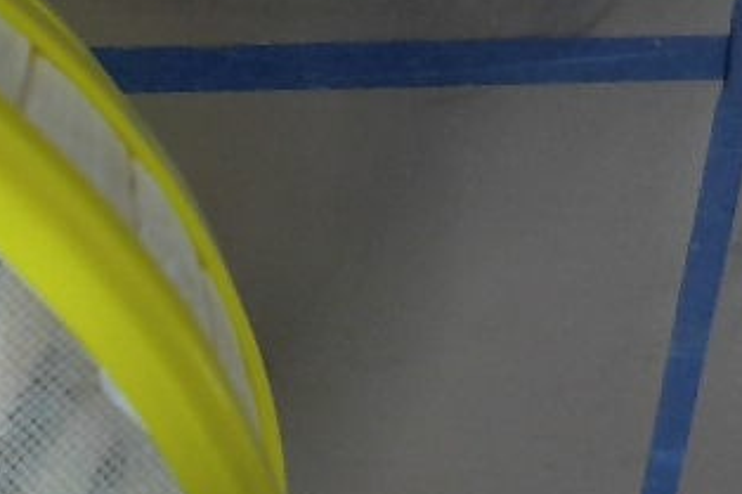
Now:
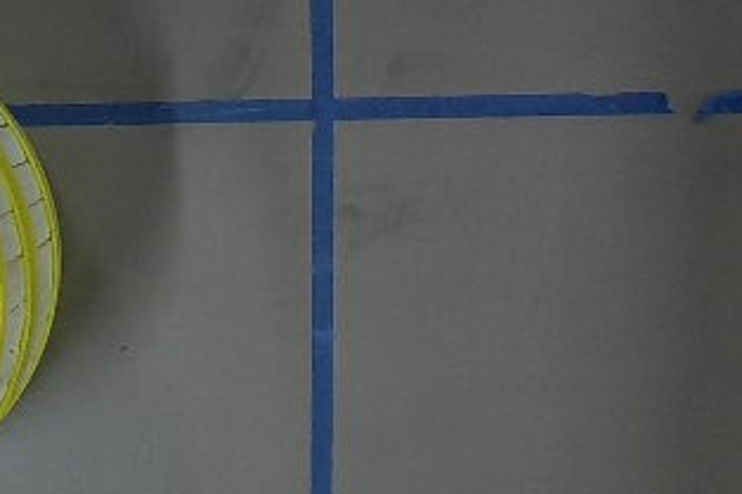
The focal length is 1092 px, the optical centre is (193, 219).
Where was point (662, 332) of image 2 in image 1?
out of view
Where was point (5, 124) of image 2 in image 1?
[115, 103]
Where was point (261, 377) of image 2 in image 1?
out of view
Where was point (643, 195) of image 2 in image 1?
out of view
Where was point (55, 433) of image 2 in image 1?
out of view
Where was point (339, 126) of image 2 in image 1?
out of view
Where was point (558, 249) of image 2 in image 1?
out of view
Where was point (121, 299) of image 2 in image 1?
[316, 413]
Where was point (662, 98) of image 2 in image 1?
out of view
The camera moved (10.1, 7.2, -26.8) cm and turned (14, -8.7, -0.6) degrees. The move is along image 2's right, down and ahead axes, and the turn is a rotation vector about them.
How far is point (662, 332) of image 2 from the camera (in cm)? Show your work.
Match in image 1: out of view, so can't triangulate
Depth ≈ 49.7 cm
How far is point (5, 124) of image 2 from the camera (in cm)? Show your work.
Match in image 1: (115, 103)
Lens distortion: small
With the camera's turn undone = (115, 103) rotated by (-14, 8.7, 0.6) degrees = (282, 372)
Parallax in x = 282 - 5 = 277 px
Pixels from centre = 282 - 193 = 89 px
Depth = (focal length · move right - pixels from centre · move ahead) / parallax = (1092 · 10.1 - 89 · (-26.8)) / 277 = (11029.2 - (-2385.2)) / 277 = 13414.4 / 277 = 48.4 cm
